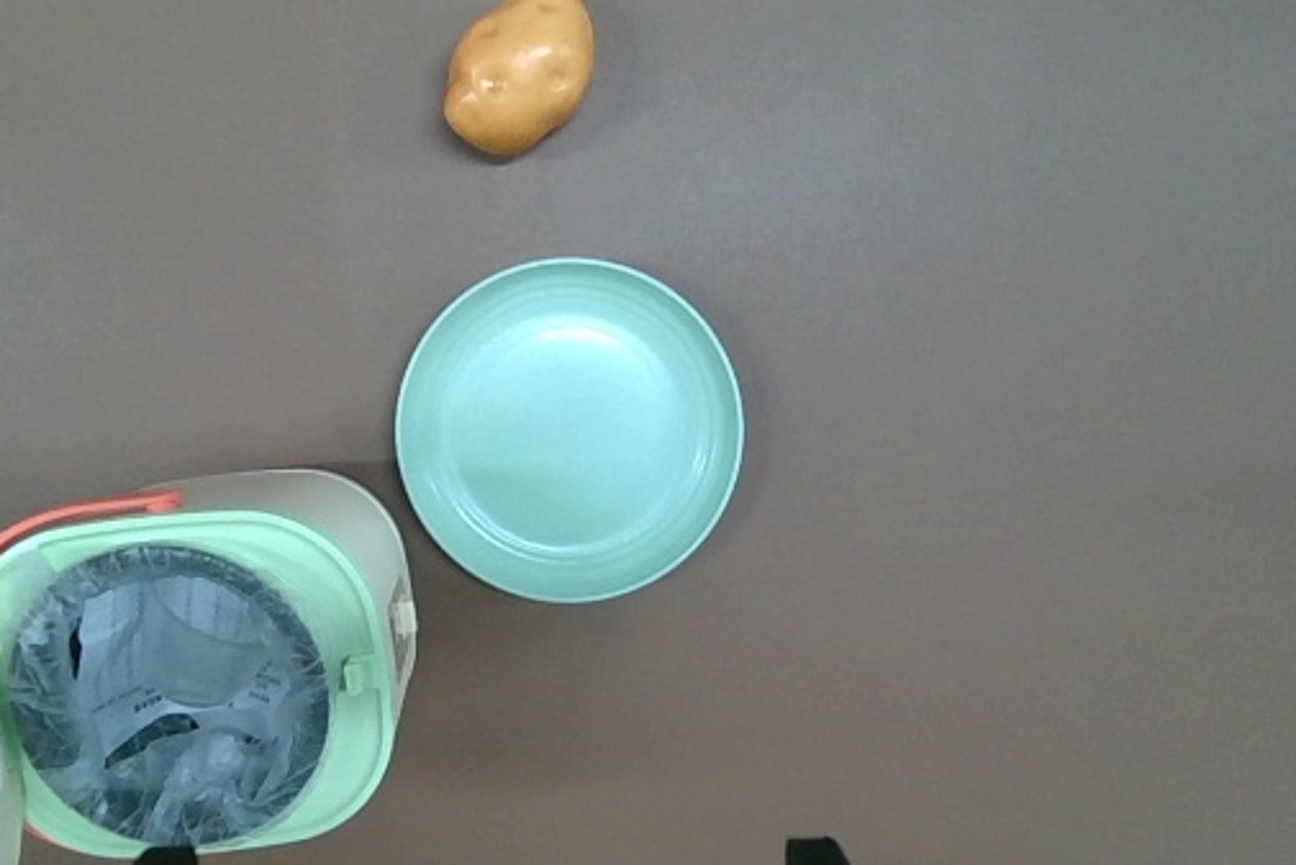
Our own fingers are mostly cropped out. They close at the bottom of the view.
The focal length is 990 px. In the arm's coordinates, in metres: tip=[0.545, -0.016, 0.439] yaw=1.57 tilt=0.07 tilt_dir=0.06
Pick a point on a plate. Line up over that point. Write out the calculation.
Plate: at (568, 419)
Going straight down, the gripper lands at: (548, 431)
Gap right in the image ≈ 0.012 m
Gap up in the image ≈ 0.007 m
Image right, in the arm's axes = (cos(yaw), sin(yaw)) = (cos(1.57), sin(1.57)) = (0.001, 1.000)
Image up, in the arm's axes = (-sin(yaw), cos(yaw)) = (-1.000, 0.001)
Move = gap right × image right + gap up × image up = 0.012 × (0.001, 1.000) + 0.007 × (-1.000, 0.001) = (-0.007, 0.012) m
Target = tip + move = (0.545, -0.016) + (-0.007, 0.012) = (0.538, -0.004) m
Distance to move = √((-0.007)² + 0.012²) = 0.014 m
Lined up to begin with (within 0.02 m)? 0.014 < 0.02, so yes
